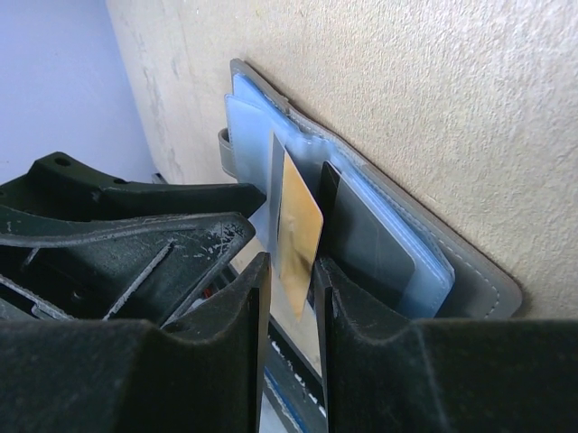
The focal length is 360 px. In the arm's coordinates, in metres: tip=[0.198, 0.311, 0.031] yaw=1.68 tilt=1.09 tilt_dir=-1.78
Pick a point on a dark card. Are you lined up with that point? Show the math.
Dark card: pixel (361, 244)
Going straight down, the gripper lands at: (304, 254)
Offset right in the picture: about 0.025 m
Offset up in the picture: about 0.020 m
Picture right, in the arm's axes = (cos(yaw), sin(yaw)) = (cos(1.68), sin(1.68)) = (-0.109, 0.994)
Picture up, in the arm's axes = (-sin(yaw), cos(yaw)) = (-0.994, -0.109)
Move = offset right * picture right + offset up * picture up = 0.025 * (-0.109, 0.994) + 0.020 * (-0.994, -0.109) = (-0.023, 0.023) m
New position = tip + move = (0.198, 0.311) + (-0.023, 0.023) = (0.175, 0.334) m
Distance to move = sqrt((-0.023)^2 + 0.023^2) = 0.033 m
Lined up (within 0.02 m)? 0.033 >= 0.02, so no
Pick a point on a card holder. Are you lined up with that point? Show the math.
Card holder: pixel (470, 280)
Going straight down, the gripper lands at: (304, 254)
Offset right in the picture: about 0.064 m
Offset up in the picture: about 0.033 m, ignoring height (the point only appears below the landing spot because of the viewpoint)
Picture right, in the arm's axes = (cos(yaw), sin(yaw)) = (cos(1.68), sin(1.68)) = (-0.109, 0.994)
Picture up, in the arm's axes = (-sin(yaw), cos(yaw)) = (-0.994, -0.109)
Move = offset right * picture right + offset up * picture up = 0.064 * (-0.109, 0.994) + 0.033 * (-0.994, -0.109) = (-0.040, 0.060) m
New position = tip + move = (0.198, 0.311) + (-0.040, 0.060) = (0.158, 0.371) m
Distance to move = sqrt((-0.040)^2 + 0.060^2) = 0.072 m
Lined up (within 0.02 m)? 0.072 >= 0.02, so no
